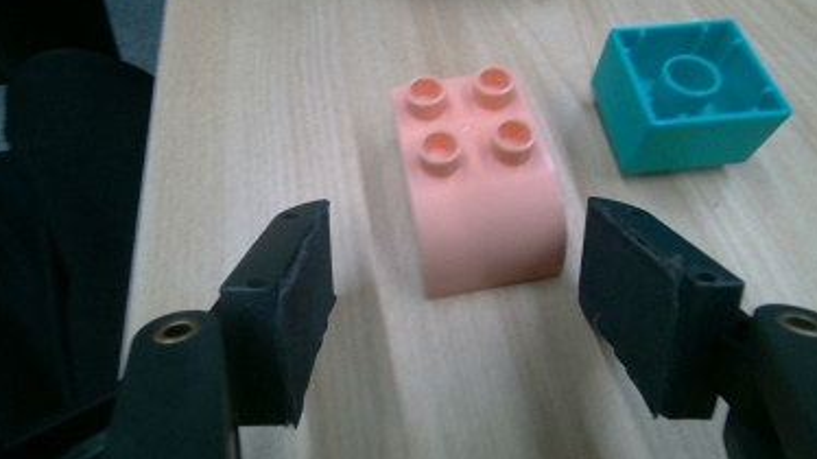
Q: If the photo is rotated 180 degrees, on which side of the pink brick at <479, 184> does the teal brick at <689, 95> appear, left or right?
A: left
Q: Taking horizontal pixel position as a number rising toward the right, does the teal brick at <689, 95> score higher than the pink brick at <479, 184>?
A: yes
